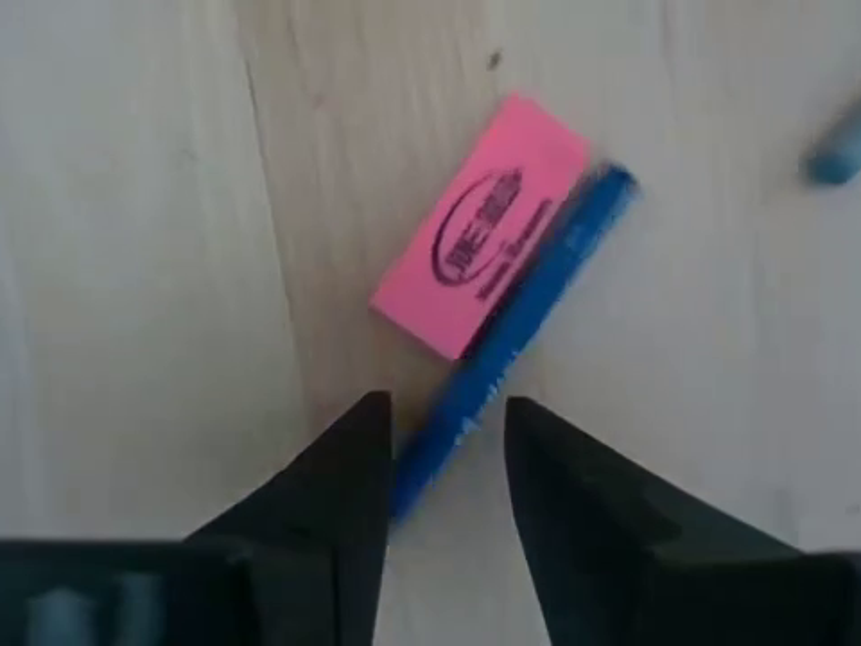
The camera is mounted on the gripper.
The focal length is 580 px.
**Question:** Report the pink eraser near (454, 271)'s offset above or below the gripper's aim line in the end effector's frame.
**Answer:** up: 0.027 meters

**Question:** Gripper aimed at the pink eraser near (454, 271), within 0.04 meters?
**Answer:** yes

